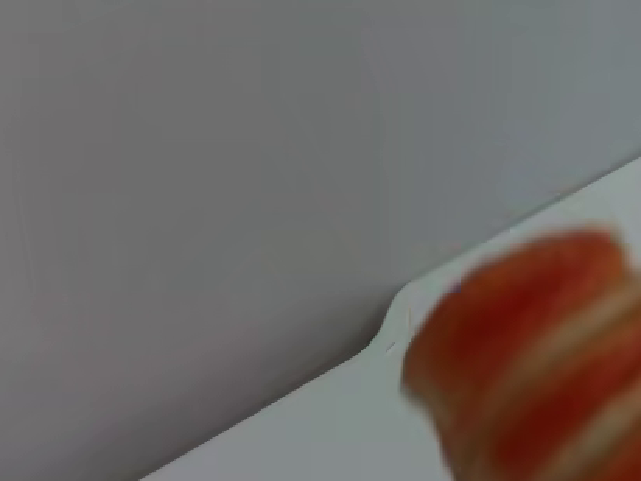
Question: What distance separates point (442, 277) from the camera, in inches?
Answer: around 19.7 in

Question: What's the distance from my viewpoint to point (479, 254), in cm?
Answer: around 51.5 cm

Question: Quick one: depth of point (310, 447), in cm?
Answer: around 40.7 cm

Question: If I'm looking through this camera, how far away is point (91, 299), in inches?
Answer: around 14.3 in

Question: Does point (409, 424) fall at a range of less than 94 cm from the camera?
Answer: yes

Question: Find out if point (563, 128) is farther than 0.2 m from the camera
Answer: yes

